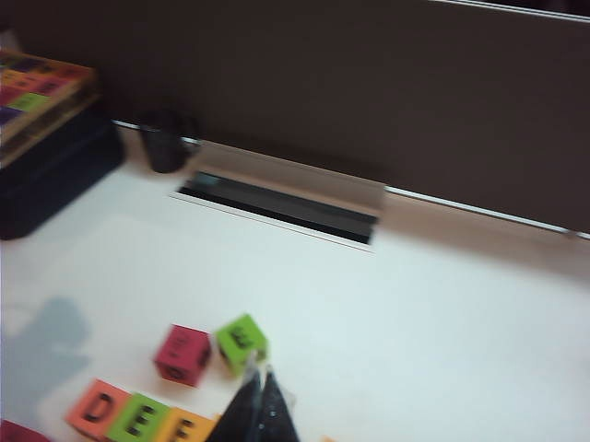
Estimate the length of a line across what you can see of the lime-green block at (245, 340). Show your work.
Real size: about 5.4 cm
Opposite edges: (223, 355), (261, 331)
Apparent size = sqrt((261 - 223)^2 + (355 - 331)^2) = 45 px
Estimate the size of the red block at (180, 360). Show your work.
Real size: about 6.7 cm
Opposite edges: (171, 379), (196, 330)
Apparent size = sqrt((196 - 171)^2 + (379 - 330)^2) = 55 px
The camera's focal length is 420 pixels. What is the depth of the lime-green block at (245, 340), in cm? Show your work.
Depth = focal length * real size / apparent size = 420 * 5.4 / 45 = 50.4 cm
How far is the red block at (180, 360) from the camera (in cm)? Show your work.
Depth = focal length * real size / apparent size = 420 * 6.7 / 55 = 51.2 cm
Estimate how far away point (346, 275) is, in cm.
65.7
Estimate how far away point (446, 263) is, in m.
0.677
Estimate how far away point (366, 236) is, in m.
0.715
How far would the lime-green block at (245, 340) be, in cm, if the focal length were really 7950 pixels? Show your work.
Depth = focal length * real size / apparent size = 7950 * 5.4 / 45 = 954.0 cm
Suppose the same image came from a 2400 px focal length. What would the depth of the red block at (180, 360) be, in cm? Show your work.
Depth = focal length * real size / apparent size = 2400 * 6.7 / 55 = 292.4 cm
